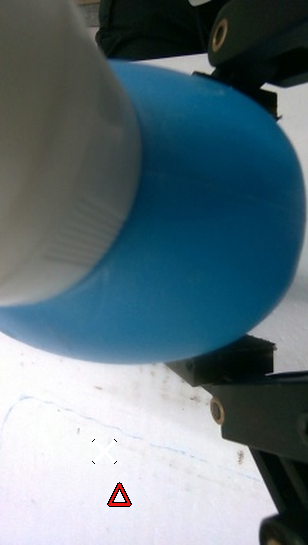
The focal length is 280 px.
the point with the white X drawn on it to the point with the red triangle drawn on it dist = 0.031 m.
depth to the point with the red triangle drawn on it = 0.206 m.
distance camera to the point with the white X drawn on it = 0.214 m.
